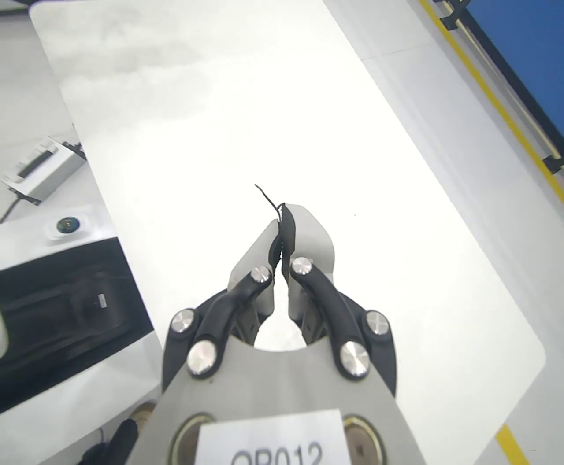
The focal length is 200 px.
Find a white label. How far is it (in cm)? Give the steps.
Position in the image: (312, 438)
Opposite edges: (199, 437), (344, 437)
Size in pixels = 344 − 199 = 145 px
Actual size ≈ 3.3 cm
Depth = focal length × actual size / size in pixels = 200 × 3.3 / 145 = 4.6 cm
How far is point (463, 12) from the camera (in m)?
1.54
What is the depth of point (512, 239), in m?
1.28
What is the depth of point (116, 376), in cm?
54.1
